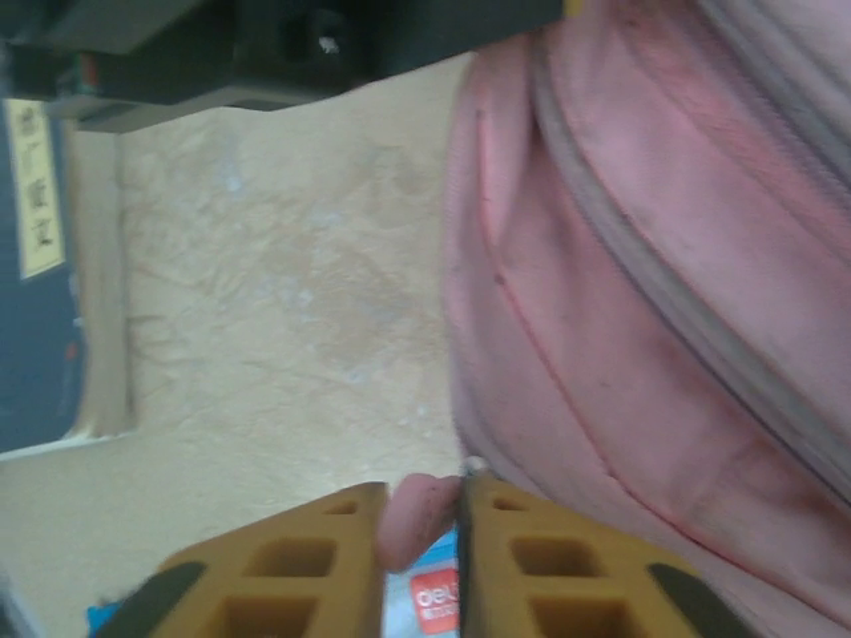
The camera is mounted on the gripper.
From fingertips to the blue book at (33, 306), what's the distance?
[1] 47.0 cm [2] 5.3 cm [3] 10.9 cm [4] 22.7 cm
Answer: 4
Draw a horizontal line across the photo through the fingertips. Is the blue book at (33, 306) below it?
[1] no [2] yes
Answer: 1
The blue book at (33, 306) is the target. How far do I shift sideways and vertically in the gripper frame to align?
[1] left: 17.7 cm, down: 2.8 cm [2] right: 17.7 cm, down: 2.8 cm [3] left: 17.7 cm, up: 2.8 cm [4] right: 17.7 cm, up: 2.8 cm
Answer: 1
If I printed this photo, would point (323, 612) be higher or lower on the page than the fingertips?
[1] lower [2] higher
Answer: 1
